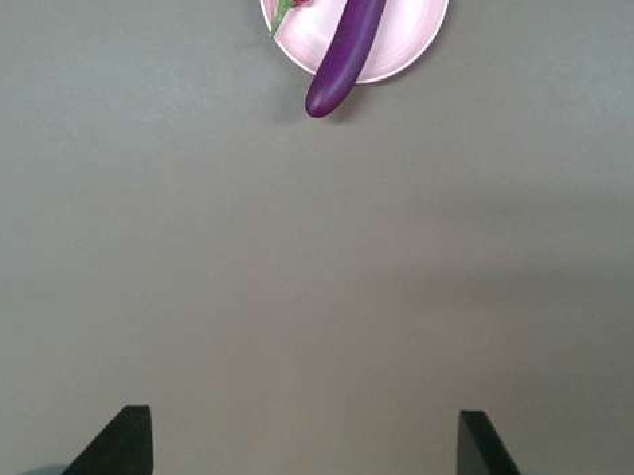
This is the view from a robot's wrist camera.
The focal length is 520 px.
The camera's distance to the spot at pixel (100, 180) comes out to 61 centimeters.
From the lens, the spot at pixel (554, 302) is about 62 centimeters away.
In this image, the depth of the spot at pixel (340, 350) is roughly 64 centimeters.
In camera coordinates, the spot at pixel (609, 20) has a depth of 55 centimeters.
